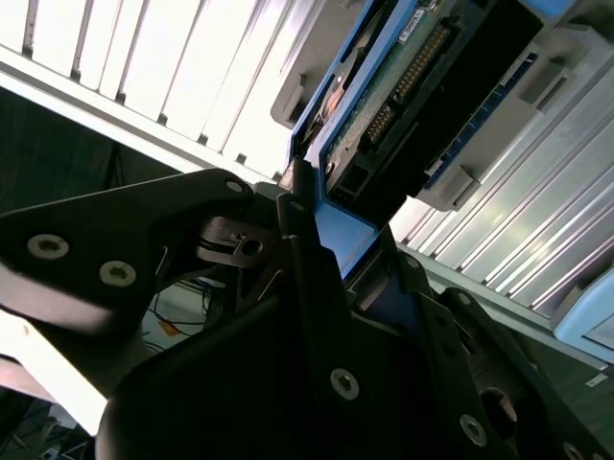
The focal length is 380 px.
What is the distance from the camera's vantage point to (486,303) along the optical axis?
472mm

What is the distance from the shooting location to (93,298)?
65mm

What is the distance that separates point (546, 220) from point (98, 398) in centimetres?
45.0

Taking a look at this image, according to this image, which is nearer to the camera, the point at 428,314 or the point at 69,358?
the point at 69,358

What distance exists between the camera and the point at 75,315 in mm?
67

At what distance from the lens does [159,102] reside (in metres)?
0.343

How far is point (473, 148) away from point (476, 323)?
0.279 m

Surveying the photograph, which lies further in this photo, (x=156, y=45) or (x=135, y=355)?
(x=156, y=45)

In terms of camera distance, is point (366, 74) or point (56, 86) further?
point (56, 86)

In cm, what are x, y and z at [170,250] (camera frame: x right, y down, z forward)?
(-3.4, 0.6, 9.6)

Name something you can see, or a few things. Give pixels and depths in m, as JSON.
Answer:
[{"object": "disk", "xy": [407, 80], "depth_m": 0.120}]

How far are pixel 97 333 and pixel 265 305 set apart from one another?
0.033 metres

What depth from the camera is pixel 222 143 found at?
0.363 metres

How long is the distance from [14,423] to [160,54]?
83.54 inches

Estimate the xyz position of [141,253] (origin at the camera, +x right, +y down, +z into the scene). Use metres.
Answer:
(-0.034, 0.005, 0.078)

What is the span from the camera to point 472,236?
0.415 metres

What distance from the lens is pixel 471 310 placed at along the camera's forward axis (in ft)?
0.389

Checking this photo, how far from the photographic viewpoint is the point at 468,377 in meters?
0.084
